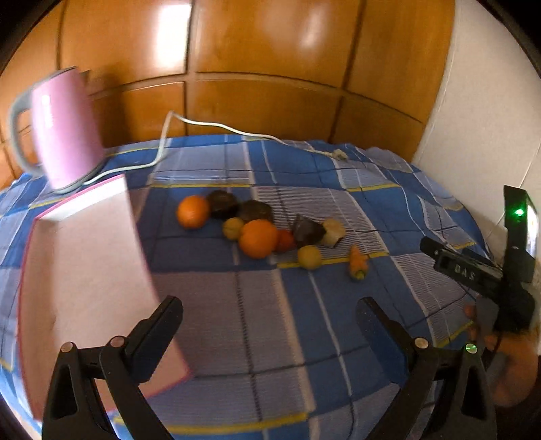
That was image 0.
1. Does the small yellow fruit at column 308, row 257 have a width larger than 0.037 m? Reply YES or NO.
NO.
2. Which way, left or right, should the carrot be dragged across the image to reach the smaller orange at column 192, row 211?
Left.
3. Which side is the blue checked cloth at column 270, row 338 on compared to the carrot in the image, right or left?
Left.
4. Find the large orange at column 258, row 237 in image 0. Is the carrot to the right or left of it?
Right.
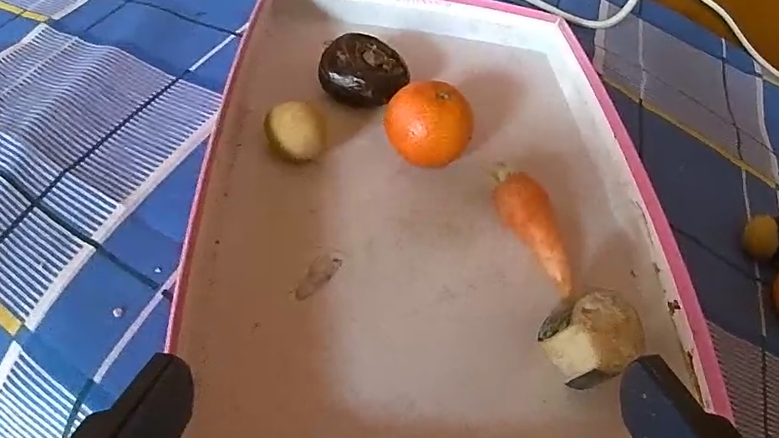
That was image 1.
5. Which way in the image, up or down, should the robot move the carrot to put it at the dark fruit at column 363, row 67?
Up.
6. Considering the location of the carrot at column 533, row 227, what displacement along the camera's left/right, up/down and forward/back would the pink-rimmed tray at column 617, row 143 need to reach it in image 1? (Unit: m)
0.052 m to the left, 0.040 m down and 0.029 m back.
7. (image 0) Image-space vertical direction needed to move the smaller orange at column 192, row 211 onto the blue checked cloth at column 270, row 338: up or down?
Down.
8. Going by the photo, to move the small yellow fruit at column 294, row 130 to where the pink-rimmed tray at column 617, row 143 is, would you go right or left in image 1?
Right.
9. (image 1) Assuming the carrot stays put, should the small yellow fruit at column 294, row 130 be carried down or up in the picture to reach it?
Down.
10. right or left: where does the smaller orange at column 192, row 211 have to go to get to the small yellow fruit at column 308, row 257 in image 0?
Right.
